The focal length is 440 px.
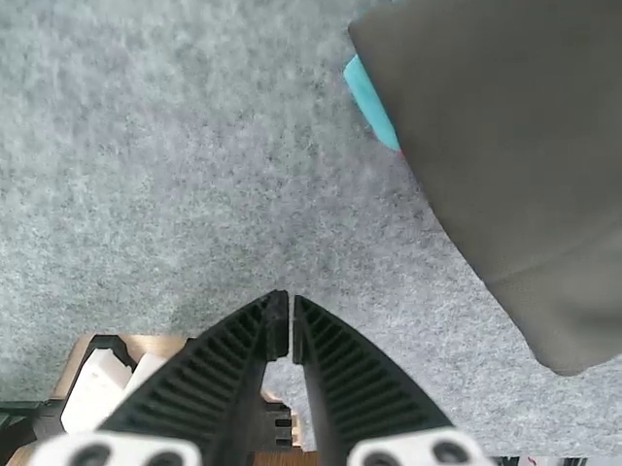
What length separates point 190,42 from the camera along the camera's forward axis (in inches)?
7.27

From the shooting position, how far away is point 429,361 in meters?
0.255

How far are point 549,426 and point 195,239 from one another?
244 millimetres

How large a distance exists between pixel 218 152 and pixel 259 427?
6.93 inches

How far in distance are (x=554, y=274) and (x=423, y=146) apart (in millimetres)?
64

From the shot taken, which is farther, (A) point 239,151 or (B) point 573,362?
(A) point 239,151

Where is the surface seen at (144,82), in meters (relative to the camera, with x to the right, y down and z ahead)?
(-0.077, -0.066, 0.192)

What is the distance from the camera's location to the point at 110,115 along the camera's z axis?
19.8 centimetres

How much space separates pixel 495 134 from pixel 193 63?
126 mm

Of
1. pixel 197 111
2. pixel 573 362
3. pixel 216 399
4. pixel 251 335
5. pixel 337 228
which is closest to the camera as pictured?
pixel 216 399

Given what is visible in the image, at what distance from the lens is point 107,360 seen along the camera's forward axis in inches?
9.77

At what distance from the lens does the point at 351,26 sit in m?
0.151

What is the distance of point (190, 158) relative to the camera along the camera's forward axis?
20.6 cm

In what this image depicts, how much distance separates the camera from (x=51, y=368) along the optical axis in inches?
10.31

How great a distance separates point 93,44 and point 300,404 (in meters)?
0.220

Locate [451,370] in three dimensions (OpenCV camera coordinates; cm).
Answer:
(7.7, 8.0, 25.7)

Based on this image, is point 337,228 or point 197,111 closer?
point 197,111

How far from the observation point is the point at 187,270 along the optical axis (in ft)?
0.757

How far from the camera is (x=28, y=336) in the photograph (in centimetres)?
25.2

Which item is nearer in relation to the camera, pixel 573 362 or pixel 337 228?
pixel 573 362

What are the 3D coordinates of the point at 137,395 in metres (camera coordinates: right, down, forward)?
(-0.036, 0.032, 0.086)

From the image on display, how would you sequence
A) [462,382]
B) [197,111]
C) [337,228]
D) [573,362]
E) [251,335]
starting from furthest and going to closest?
[462,382] > [337,228] > [197,111] > [573,362] > [251,335]

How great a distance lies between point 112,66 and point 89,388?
0.567 feet
